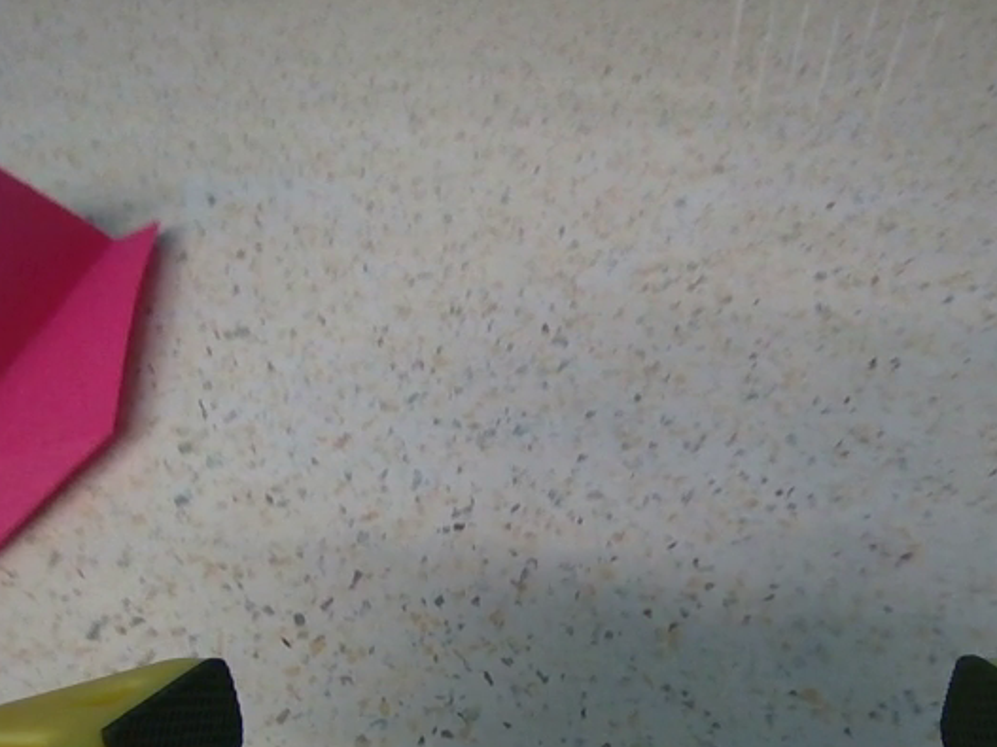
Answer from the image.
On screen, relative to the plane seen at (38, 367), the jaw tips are lower.
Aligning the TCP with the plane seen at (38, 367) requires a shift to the left.
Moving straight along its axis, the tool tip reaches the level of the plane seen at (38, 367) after 132 millimeters.
